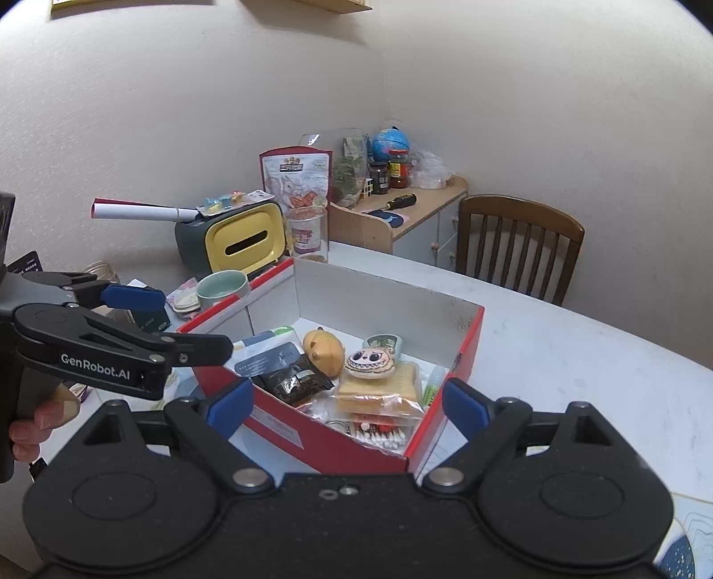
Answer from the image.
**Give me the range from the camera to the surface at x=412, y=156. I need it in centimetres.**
109.2 centimetres

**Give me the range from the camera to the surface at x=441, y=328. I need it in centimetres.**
39.4 centimetres

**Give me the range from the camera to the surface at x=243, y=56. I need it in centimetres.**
61.7 centimetres

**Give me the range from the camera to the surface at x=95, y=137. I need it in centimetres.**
43.2 centimetres

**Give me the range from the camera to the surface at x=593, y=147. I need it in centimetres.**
77.4 centimetres

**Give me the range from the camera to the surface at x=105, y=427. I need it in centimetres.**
6.7 centimetres

